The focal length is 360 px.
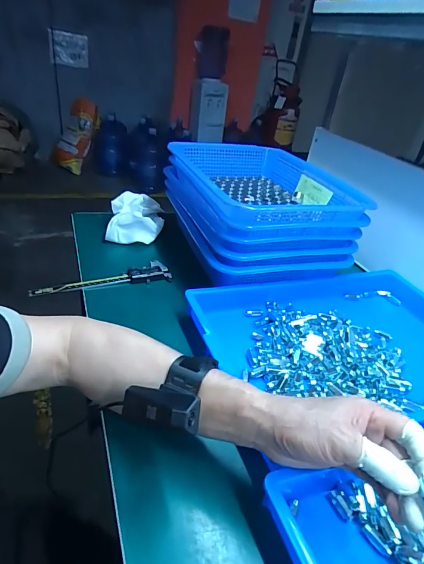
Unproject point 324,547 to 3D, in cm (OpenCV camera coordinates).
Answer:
(10.2, 24.1, 32.7)

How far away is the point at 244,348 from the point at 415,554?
0.28 meters

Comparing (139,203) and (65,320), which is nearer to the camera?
(65,320)

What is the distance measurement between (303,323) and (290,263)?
10.2cm

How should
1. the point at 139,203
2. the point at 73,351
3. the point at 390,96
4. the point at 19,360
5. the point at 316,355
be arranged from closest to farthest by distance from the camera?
the point at 19,360
the point at 73,351
the point at 316,355
the point at 139,203
the point at 390,96

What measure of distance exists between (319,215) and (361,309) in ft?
0.75

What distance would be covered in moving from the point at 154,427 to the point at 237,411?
11.7 centimetres

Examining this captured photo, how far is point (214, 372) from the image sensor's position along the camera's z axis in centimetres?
34.8

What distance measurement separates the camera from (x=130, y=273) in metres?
0.62

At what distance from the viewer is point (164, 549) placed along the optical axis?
1.002ft

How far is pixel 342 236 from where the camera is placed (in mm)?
596

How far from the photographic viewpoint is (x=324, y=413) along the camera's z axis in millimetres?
296

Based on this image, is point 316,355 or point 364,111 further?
point 364,111

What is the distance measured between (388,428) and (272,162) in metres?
0.64

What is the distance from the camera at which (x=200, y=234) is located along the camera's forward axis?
0.62m

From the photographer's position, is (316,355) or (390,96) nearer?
(316,355)

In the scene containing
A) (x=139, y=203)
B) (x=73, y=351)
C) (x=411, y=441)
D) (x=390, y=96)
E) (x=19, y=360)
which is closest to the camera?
(x=411, y=441)

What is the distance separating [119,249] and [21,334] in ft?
1.38

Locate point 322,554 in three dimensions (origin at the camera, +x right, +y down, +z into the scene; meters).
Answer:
(0.099, 0.244, 0.323)

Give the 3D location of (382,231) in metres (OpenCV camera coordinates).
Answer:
(0.343, -0.102, 0.736)

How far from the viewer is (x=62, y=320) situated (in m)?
0.39

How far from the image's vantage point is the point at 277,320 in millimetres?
556

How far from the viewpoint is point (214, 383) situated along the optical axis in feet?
1.10
